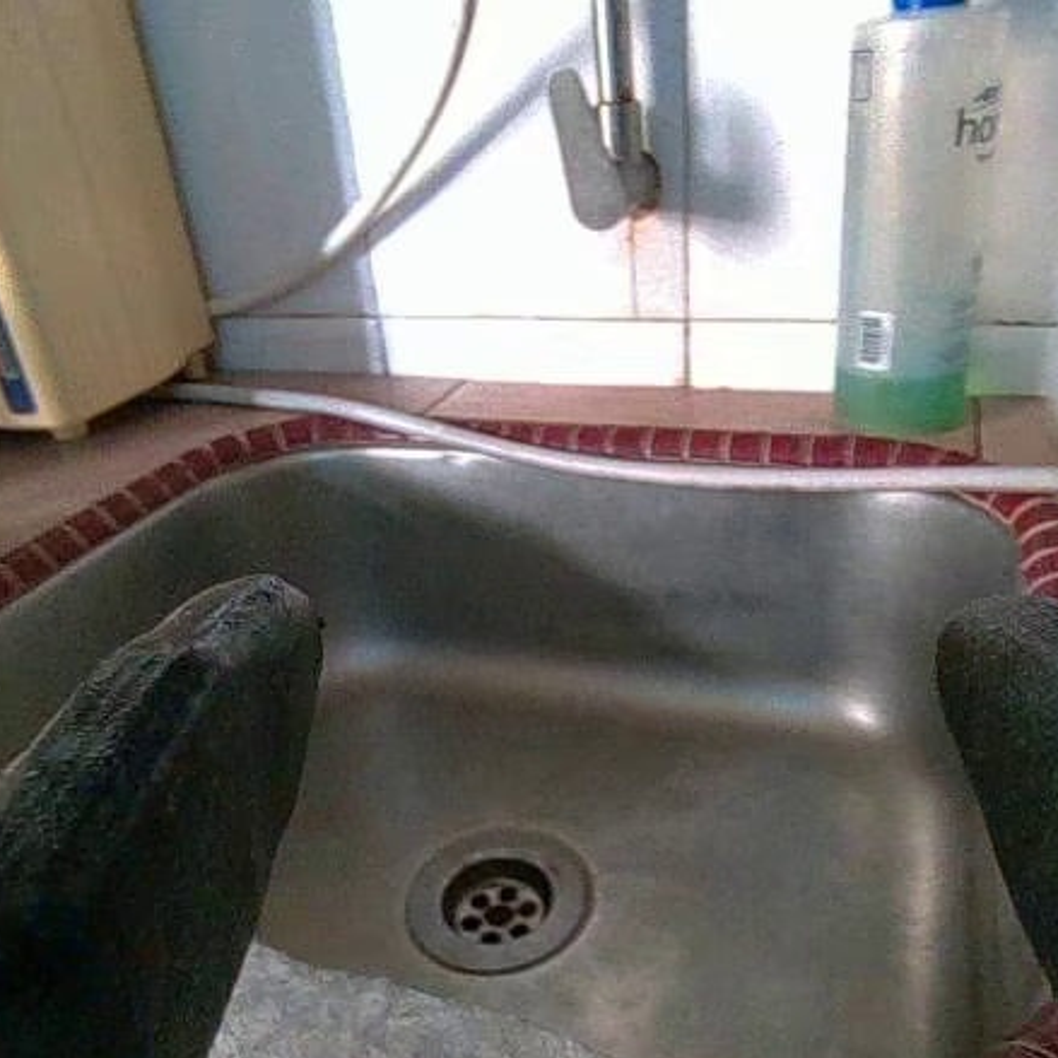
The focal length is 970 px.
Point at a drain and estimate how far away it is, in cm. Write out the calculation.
Location: (500, 902)
Endpoints: (408, 901), (589, 901)
Size in the image = 589 − 408 = 181 px
True size ≈ 8.5 cm
Distance from the camera = focal length × true size / size in the image = 970 × 8.5 / 181 = 45.6 cm
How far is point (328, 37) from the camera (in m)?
0.512
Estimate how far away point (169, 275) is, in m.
0.561
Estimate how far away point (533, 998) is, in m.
0.398
